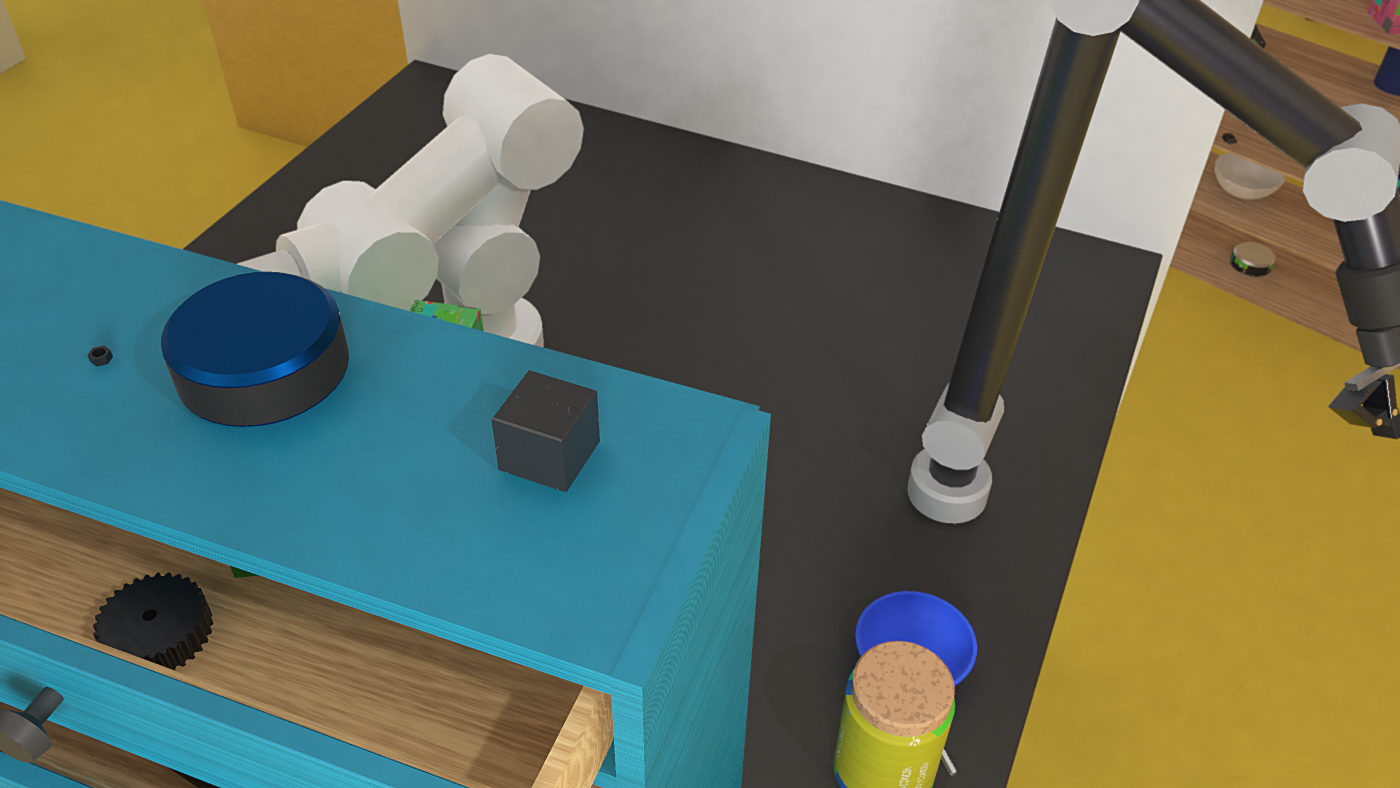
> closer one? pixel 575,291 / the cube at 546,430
The cube at 546,430 is nearer the lens.
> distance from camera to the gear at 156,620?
60.6 cm or so.
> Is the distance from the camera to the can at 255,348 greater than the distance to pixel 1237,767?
no
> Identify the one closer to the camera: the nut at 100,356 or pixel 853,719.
Closer: the nut at 100,356
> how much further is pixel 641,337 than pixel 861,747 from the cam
Roughly 42.6 cm.
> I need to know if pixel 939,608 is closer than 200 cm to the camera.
yes
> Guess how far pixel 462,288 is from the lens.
Close to 114.9 cm.
